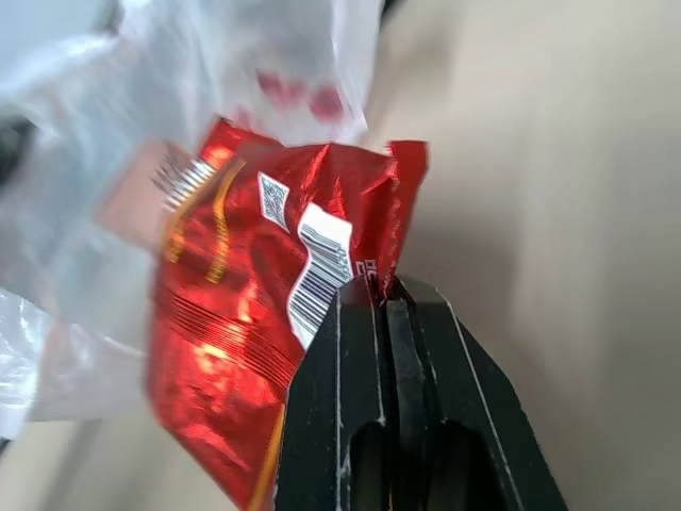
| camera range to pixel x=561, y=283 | 109 millimetres |
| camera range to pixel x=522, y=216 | 128 millimetres |
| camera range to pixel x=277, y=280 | 123 millimetres |
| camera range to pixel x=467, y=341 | 68 millimetres |
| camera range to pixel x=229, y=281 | 136 millimetres |
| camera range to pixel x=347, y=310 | 75 millimetres |
